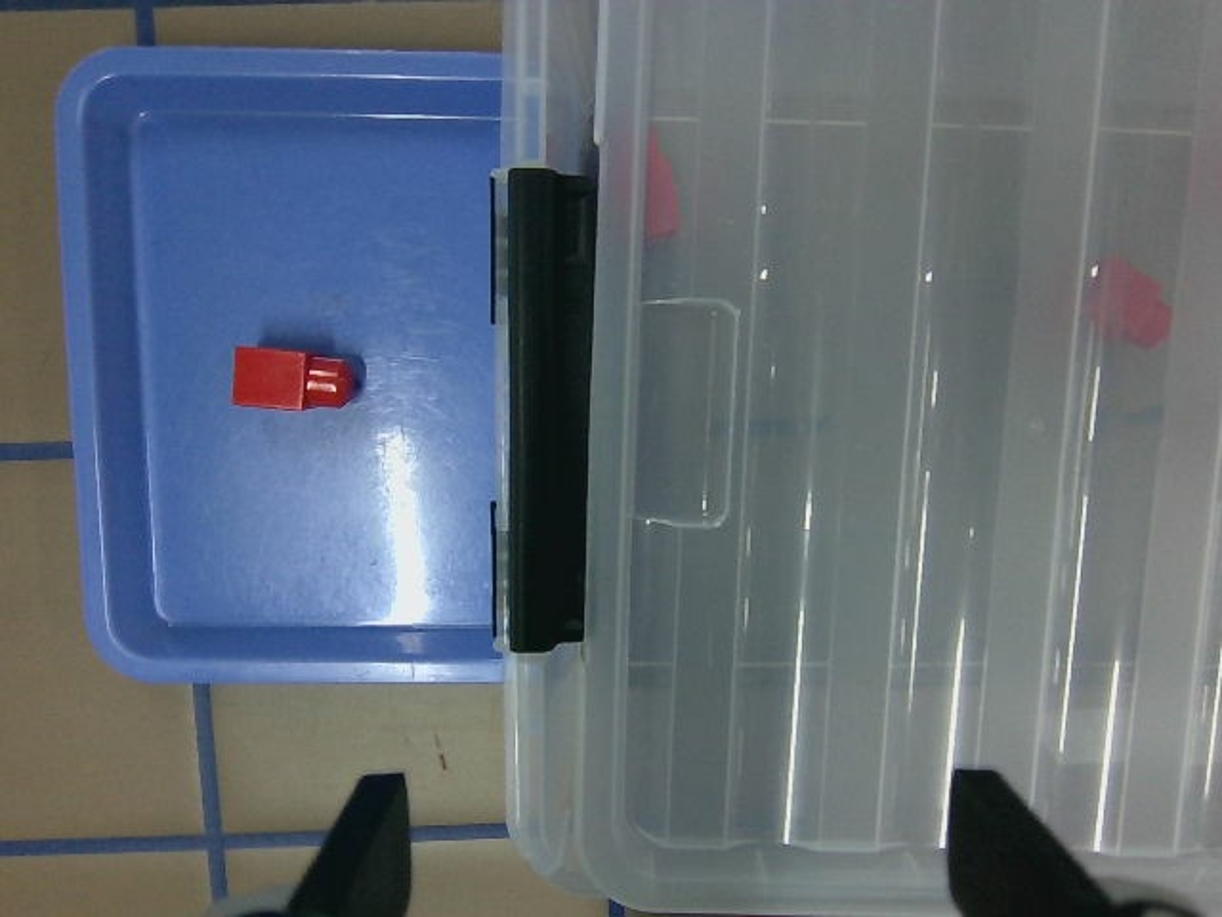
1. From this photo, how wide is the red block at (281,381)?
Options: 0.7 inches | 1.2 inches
1.2 inches
